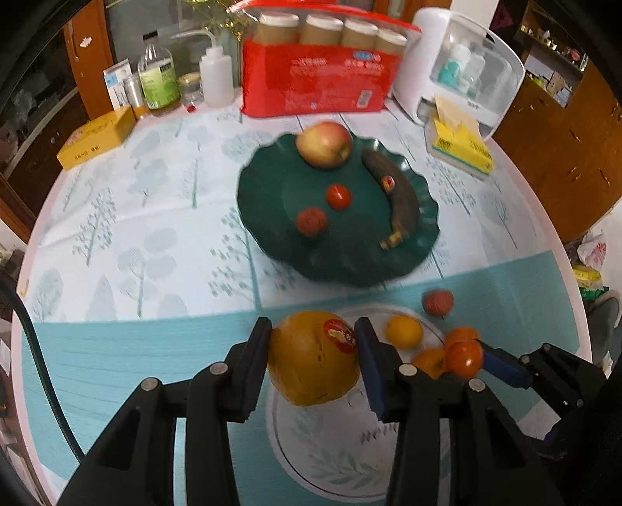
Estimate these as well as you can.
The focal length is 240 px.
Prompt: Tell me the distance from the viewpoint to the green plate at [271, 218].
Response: about 9.9 inches

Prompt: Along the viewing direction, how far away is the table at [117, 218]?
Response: about 9.6 inches

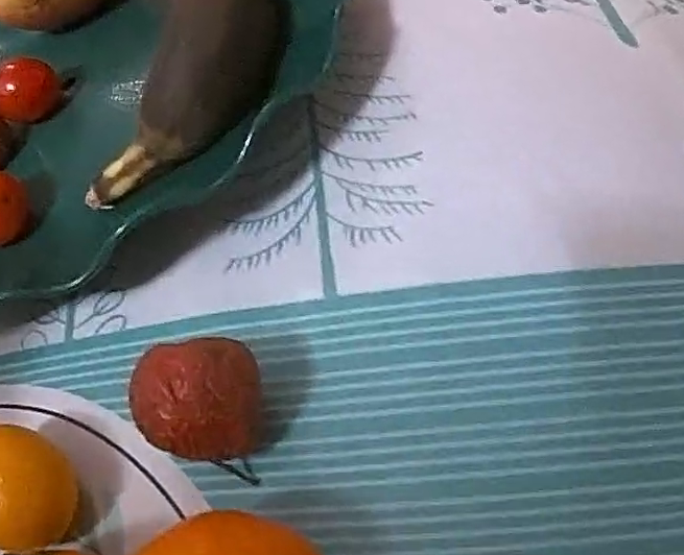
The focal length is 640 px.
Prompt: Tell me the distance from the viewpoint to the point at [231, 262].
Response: about 7.2 inches

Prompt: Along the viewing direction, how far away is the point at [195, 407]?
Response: about 5.2 inches

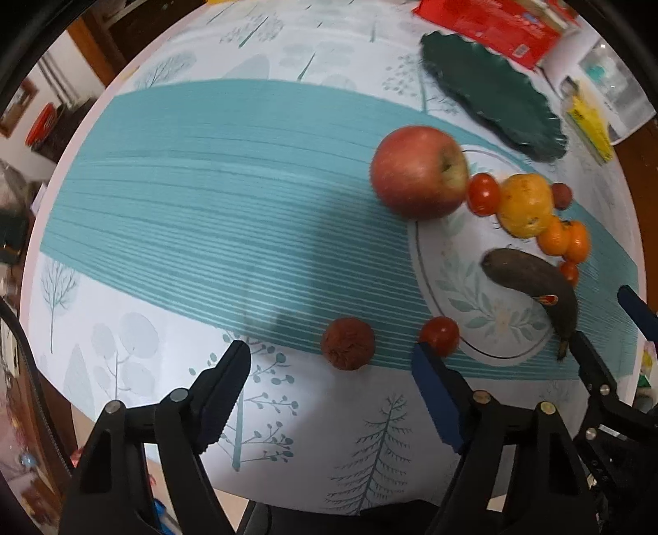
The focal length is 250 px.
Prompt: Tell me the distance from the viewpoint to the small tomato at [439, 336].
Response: about 5.7 inches

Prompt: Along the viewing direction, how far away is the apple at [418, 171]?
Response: about 4.9 inches

